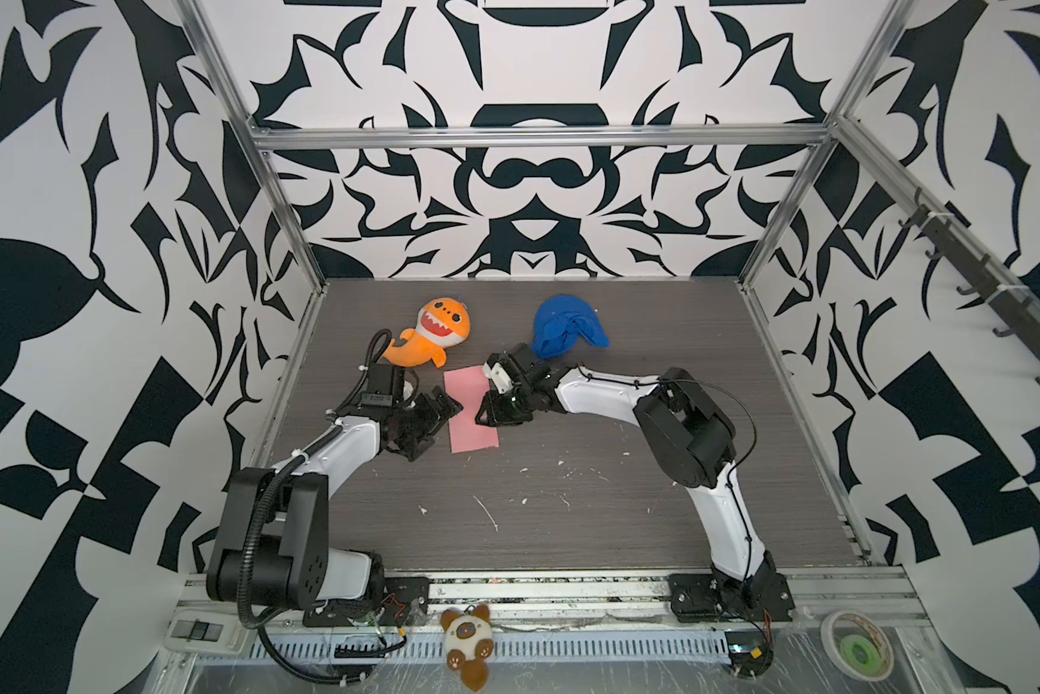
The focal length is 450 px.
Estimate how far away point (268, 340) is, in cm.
103.3
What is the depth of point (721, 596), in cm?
67.7
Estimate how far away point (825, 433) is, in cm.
97.7
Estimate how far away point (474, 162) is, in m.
1.03
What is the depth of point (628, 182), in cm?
107.0
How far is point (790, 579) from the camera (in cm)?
78.9
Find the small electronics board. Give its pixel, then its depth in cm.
(751, 654), 71.3 cm
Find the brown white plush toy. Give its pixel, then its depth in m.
(468, 635), 0.696 m
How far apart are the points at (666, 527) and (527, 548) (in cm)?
26.2
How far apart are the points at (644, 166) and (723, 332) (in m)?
0.46
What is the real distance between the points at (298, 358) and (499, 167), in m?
0.67
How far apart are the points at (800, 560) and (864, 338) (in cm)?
43.3
